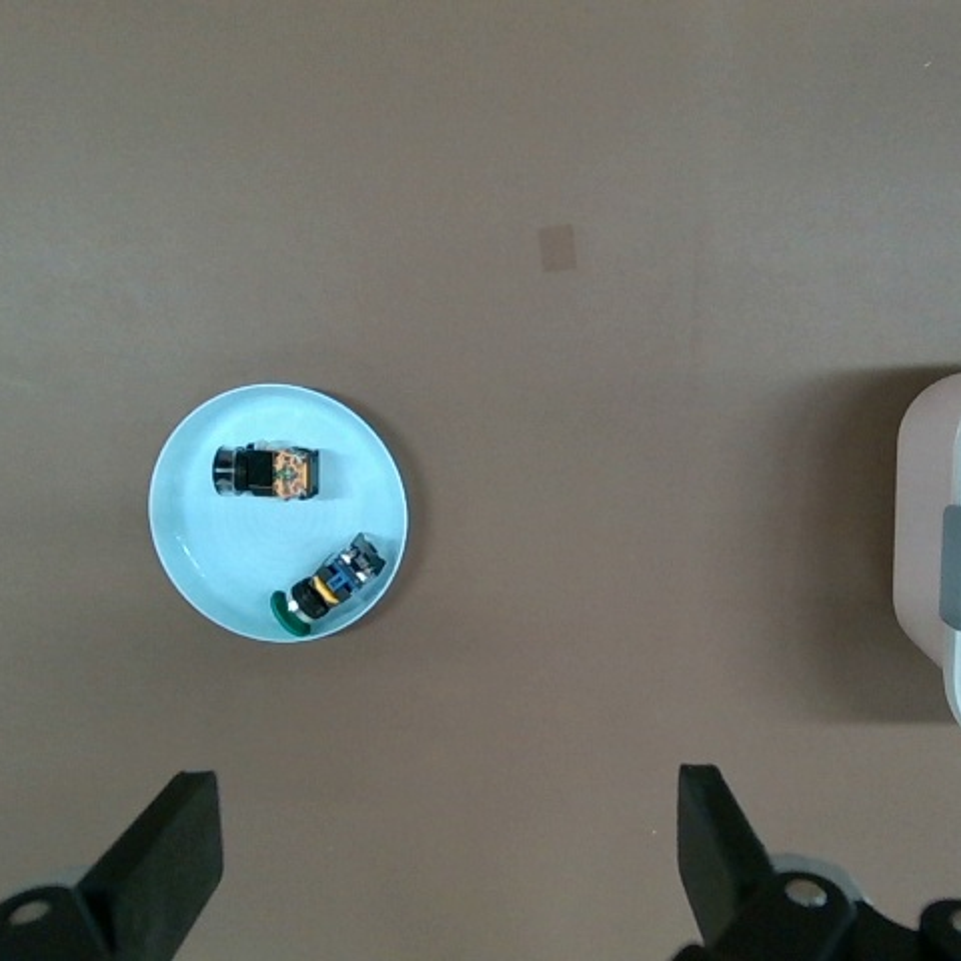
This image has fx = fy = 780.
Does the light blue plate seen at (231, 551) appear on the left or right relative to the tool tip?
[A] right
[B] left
B
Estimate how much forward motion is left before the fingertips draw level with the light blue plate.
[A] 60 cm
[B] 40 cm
B
